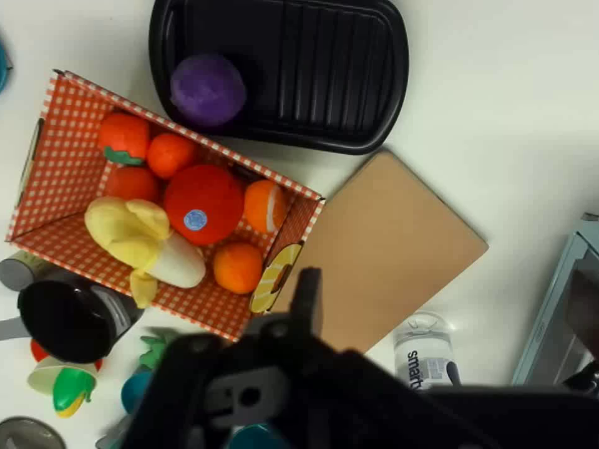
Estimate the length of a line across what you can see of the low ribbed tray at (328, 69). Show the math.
Real span ≈ 25.7 cm
Opposite edges: (153, 77), (407, 77)
Apparent span = 407 − 153 = 254 px
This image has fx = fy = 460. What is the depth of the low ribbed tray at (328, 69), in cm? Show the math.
Distance from the camera = focal length × real span / apparent span = 460 × 25.7 / 254 = 46.5 cm
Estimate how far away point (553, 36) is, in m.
0.45
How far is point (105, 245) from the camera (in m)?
0.44
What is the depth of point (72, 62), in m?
0.49
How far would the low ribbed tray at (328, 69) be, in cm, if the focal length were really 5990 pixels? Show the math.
Distance from the camera = focal length × real span / apparent span = 5990 × 25.7 / 254 = 606.1 cm
